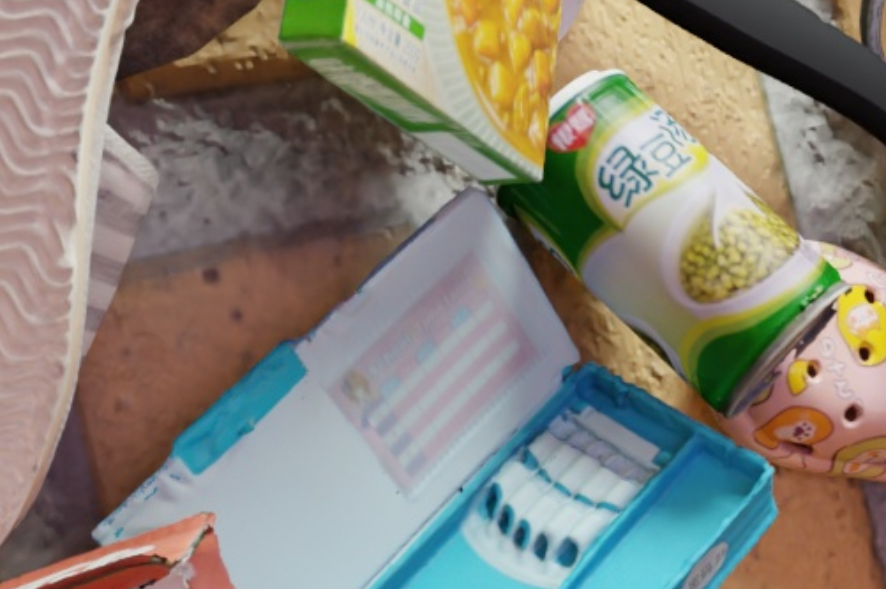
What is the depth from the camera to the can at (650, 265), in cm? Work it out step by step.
Edge pixels: (550, 102), (806, 346)
Real size across the view ≈ 12.7 cm
Size in the image = √((806 - 550)² + (346 - 102)²) = 354 px
Focal length ≈ 1620 px
Depth = focal length · real size / size in the image = 1620 · 12.7 / 354 = 58.1 cm
